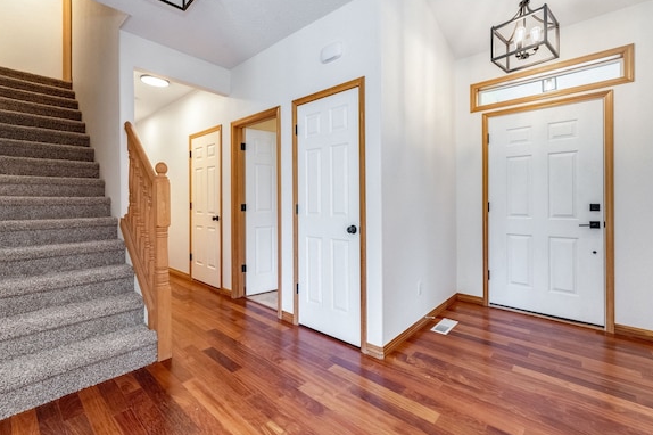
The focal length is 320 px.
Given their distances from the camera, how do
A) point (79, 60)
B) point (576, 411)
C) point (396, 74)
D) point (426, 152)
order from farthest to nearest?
point (79, 60) > point (426, 152) > point (396, 74) > point (576, 411)

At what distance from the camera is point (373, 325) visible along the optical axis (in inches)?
94.0

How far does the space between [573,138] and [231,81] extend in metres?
3.53

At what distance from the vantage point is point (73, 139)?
3.47 m

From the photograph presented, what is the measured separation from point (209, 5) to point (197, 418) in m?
2.88

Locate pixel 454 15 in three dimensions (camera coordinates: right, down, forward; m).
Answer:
(1.23, -1.94, 2.97)

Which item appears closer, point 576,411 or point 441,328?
point 576,411

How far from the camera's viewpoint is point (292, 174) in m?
2.93

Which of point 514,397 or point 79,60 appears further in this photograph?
point 79,60

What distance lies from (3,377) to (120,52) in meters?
2.57

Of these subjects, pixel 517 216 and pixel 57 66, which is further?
pixel 57 66

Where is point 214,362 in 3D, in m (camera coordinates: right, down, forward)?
(-0.79, 1.02, 2.30)

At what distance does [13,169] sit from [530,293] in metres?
5.01

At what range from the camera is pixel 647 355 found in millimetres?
2301

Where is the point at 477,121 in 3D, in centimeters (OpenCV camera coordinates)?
(165, -105, 341)

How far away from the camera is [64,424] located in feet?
5.56

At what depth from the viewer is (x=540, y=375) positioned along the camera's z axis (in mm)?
2080

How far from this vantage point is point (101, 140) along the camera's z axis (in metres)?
3.23

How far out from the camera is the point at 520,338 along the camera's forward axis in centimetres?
262

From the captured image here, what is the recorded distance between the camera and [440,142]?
10.5ft

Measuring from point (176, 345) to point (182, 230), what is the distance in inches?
95.2

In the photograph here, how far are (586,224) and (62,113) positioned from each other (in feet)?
18.4

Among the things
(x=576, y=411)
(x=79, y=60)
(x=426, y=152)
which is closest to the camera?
(x=576, y=411)
